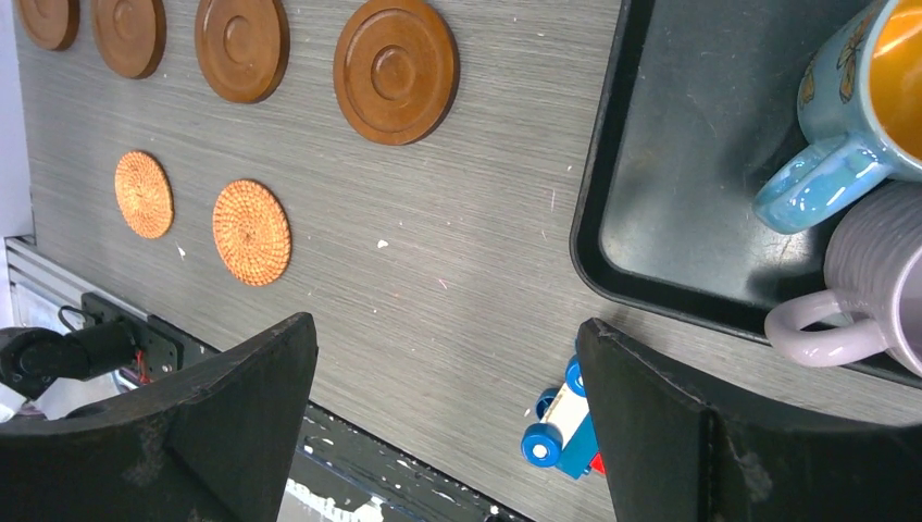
Moving straight along its axis, the tool tip reaches the level of the black tray seen at (676, 252) after 0.12 m.
Relative to the end effector, the blue mug seen at (859, 98) falls on the right.
Along the tool axis, the blue mug seen at (859, 98) sits beyond the tool tip by 0.07 m.
Seen from the wrist camera, the black tray seen at (676, 252) is offset from the fingertips by 0.15 m to the right.
